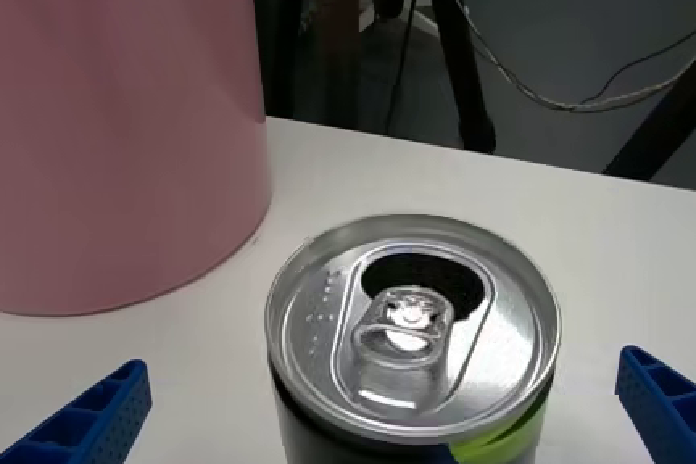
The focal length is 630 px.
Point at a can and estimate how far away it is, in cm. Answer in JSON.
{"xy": [411, 393], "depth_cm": 9.9}
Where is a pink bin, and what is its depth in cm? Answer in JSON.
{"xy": [132, 121], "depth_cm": 20.8}
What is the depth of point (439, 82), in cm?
218.1
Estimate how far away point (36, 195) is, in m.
0.21
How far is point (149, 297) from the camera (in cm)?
25.0
